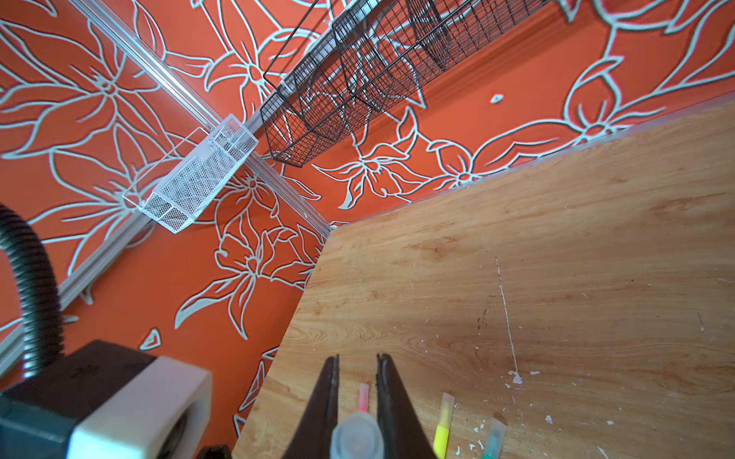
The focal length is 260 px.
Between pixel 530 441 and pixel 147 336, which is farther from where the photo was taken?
pixel 147 336

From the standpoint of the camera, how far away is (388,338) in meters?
0.471

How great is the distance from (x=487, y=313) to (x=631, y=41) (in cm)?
41.7

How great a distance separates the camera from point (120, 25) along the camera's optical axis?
58.9 cm

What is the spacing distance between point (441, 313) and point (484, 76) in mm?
393

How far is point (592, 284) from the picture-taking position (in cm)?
32.2

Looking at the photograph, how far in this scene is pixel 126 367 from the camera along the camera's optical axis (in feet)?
0.306

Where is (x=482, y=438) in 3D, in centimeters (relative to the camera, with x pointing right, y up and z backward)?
(14.4, -23.4, -30.1)

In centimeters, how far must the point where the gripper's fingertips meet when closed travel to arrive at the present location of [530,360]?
32.2

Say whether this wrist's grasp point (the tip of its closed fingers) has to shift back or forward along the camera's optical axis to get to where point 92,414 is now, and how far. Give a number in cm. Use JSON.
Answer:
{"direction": "back", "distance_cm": 1.7}

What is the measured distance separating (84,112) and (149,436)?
738 millimetres

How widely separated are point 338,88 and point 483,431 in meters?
0.569

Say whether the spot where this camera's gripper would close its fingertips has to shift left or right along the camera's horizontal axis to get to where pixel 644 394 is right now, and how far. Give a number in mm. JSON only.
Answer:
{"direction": "right", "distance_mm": 269}

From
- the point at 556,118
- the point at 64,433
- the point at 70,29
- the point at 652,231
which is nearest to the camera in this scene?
the point at 64,433

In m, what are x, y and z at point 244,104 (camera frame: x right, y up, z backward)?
(-0.289, 0.280, -0.646)

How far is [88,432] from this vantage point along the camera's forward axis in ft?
0.245

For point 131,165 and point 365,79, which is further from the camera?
point 131,165

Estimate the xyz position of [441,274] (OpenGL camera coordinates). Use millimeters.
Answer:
(153, -88, -483)

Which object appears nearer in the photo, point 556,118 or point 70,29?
point 556,118

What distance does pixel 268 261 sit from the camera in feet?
2.510

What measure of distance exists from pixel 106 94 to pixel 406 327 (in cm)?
78.6

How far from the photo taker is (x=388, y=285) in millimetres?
556

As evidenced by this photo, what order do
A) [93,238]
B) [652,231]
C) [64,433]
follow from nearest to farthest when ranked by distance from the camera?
[64,433] → [652,231] → [93,238]

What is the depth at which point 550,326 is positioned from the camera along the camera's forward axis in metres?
0.324

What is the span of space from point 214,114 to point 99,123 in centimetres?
23.3

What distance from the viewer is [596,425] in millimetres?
252

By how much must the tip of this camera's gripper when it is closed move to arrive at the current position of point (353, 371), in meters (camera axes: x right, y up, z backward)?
(-0.012, -0.204, -0.380)
